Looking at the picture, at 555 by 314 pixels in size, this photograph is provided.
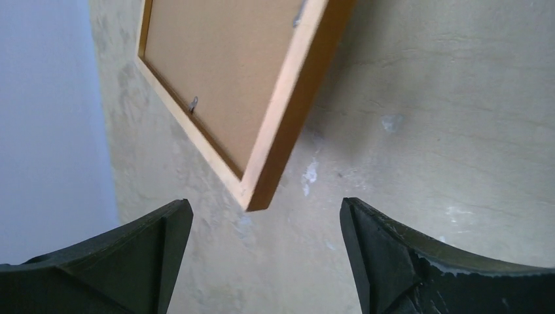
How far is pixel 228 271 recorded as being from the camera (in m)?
0.379

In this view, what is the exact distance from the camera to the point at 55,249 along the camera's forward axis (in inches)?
19.79

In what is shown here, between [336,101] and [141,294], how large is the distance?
0.211 meters

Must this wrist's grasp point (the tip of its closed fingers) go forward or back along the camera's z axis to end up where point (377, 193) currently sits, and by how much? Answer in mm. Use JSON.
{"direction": "forward", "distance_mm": 98}

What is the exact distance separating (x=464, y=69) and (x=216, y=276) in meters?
0.376

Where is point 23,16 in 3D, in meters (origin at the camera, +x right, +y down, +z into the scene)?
(-0.419, -0.232, 0.453)

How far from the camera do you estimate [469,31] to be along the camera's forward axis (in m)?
0.192

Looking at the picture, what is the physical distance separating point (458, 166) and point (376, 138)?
64mm

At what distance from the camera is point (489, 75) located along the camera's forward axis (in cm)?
18.9

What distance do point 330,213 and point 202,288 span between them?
0.859ft

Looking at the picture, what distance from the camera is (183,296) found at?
0.455 meters

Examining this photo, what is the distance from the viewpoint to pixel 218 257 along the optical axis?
387mm

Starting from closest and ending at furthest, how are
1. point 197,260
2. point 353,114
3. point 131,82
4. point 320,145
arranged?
1. point 353,114
2. point 320,145
3. point 197,260
4. point 131,82

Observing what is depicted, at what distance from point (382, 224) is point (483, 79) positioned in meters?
0.154

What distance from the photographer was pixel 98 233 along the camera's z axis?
558 millimetres

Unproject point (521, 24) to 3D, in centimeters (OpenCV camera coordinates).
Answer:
(15.2, -8.6, 17.6)

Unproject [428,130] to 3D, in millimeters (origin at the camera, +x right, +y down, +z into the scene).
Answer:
(113, -23, 216)

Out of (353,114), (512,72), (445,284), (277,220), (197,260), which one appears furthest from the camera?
(197,260)

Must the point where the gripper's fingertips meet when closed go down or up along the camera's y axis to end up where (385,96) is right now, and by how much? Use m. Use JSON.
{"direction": "up", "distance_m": 0.077}

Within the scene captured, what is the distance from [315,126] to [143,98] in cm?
30.6

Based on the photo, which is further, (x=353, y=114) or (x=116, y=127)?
(x=116, y=127)

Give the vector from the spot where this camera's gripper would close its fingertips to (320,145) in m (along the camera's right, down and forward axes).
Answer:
(0.045, -0.039, 0.123)

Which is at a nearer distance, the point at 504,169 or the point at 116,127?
the point at 504,169

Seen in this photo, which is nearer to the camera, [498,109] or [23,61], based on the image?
[498,109]

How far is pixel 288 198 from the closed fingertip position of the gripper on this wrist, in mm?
156

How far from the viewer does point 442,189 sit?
21.6 cm

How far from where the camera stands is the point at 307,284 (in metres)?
0.305
